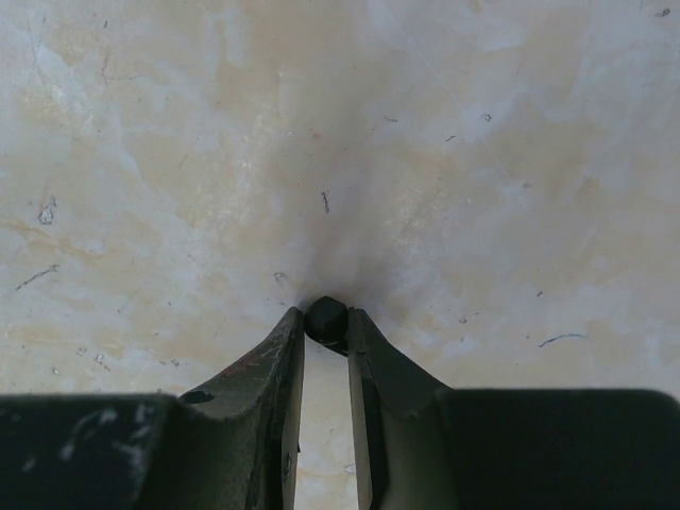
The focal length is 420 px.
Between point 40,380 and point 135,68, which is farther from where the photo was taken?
point 40,380

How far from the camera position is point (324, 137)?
0.127 m

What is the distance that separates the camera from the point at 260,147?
0.128m

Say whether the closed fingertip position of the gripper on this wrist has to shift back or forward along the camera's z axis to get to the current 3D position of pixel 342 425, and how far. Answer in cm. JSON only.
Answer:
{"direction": "forward", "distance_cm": 2.2}

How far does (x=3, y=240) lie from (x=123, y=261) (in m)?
0.040

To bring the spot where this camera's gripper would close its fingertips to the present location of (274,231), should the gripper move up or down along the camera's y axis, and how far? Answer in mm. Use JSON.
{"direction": "up", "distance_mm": 29}

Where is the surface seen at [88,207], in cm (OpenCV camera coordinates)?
(-8.2, -1.6, 13.4)

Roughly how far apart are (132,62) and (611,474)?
0.456 feet

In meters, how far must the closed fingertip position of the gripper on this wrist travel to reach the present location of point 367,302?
0.014

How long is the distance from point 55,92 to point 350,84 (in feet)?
0.284

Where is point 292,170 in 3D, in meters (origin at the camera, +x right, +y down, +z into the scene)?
(-0.015, -0.028, 0.131)

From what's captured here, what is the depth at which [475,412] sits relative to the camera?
0.033 m

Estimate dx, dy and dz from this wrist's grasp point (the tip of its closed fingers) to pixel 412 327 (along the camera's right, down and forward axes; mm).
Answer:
(31, 5, 5)

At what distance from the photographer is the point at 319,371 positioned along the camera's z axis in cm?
16.0

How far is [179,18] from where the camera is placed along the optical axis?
0.114 meters

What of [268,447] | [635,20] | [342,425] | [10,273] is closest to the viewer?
[268,447]

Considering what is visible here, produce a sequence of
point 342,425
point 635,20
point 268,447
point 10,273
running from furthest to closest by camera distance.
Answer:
point 342,425
point 10,273
point 635,20
point 268,447

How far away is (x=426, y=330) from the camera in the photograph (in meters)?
0.154

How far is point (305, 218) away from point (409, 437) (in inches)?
3.87

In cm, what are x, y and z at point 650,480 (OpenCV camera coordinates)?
(2.2, 1.6, 3.0)

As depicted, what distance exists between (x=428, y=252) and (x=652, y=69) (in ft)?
0.278

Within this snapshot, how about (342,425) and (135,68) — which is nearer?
(135,68)

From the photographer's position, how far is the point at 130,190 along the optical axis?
132 millimetres

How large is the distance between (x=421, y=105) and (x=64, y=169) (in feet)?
0.369

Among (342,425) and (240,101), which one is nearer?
(240,101)

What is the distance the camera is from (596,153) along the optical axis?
5.15 inches

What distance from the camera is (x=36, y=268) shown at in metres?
0.142
